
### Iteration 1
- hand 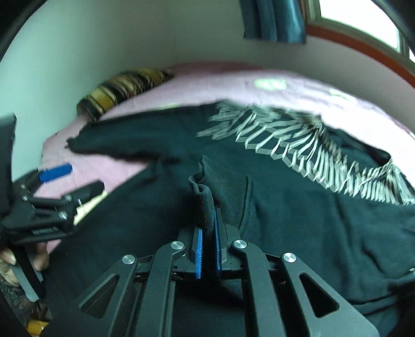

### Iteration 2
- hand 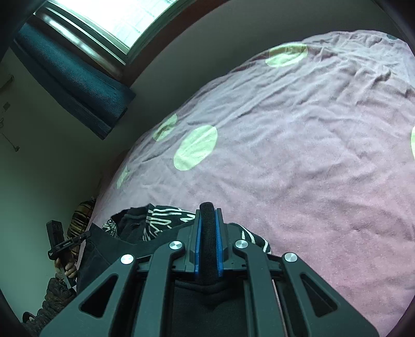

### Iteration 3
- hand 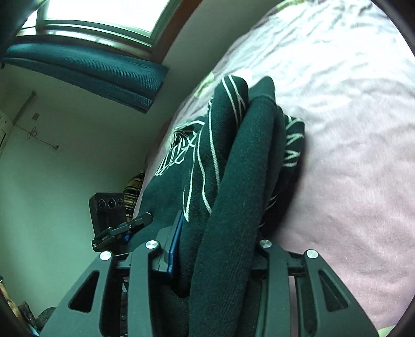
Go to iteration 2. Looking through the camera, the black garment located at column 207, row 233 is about 0.101 meters away.
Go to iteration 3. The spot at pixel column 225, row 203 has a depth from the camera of 0.071 meters.
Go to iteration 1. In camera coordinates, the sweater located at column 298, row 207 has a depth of 0.155 meters.
